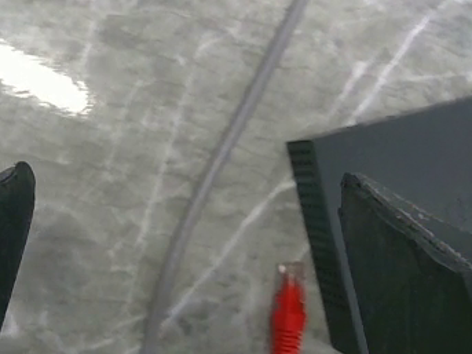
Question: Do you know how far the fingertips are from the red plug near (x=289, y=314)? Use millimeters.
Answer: approx. 116 mm

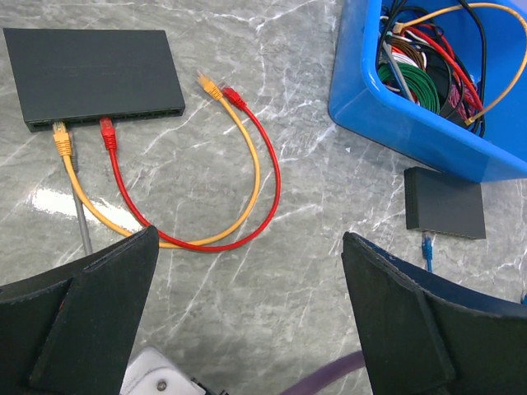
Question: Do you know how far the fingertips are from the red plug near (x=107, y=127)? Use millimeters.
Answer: approx. 268 mm

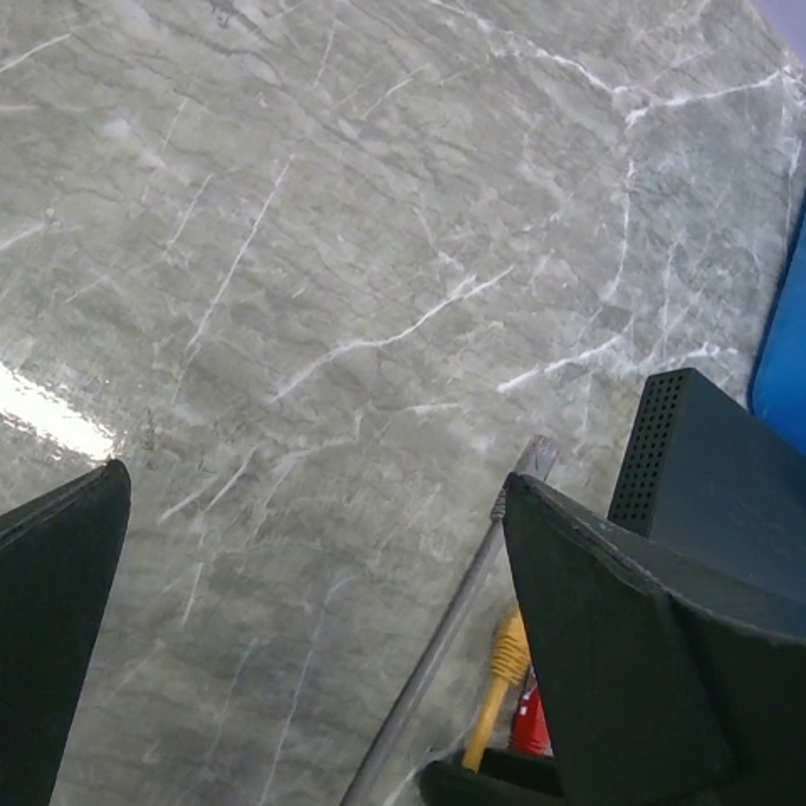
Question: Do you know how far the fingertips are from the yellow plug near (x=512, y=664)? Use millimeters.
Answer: approx. 155 mm

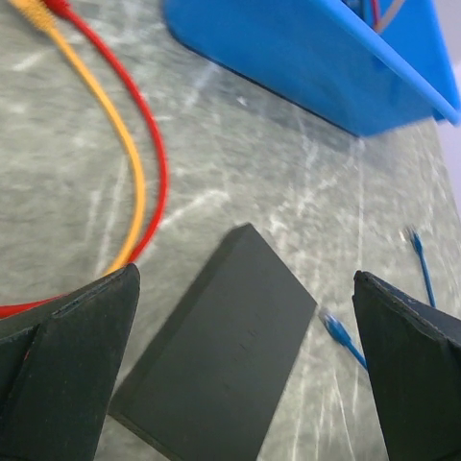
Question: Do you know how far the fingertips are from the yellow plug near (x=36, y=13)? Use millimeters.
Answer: approx. 215 mm

